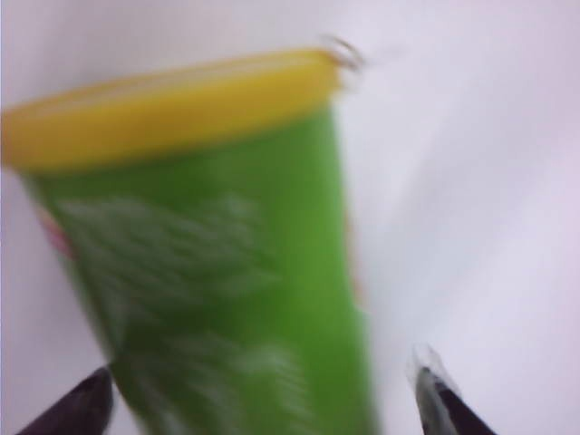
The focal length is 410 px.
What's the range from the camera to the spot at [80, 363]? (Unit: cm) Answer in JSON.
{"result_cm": 14.8}
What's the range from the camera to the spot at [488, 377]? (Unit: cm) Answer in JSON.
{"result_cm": 18.4}
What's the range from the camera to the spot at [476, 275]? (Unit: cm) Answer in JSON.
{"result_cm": 16.5}
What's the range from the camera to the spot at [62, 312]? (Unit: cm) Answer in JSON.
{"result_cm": 14.0}
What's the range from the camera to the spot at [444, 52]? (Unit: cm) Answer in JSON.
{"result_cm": 13.4}
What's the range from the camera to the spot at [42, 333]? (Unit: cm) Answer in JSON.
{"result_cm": 14.2}
